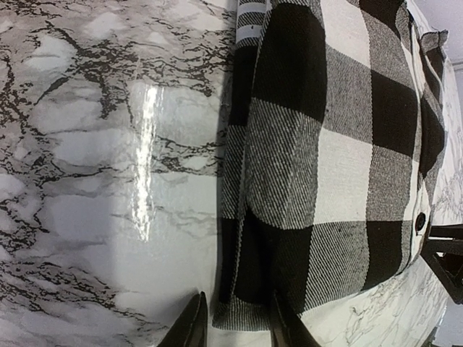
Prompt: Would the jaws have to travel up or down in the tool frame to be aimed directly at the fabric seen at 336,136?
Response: It's up.

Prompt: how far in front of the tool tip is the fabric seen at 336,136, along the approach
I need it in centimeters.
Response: The fabric seen at 336,136: 3.6 centimeters.

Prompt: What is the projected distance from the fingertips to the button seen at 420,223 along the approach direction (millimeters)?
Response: Looks like 51 millimeters.

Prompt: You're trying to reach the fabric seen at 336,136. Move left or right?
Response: Hmm, right.

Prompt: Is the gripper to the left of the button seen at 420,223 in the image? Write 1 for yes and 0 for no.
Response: 1

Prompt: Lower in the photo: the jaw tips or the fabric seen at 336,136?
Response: The jaw tips are lower in the photo.

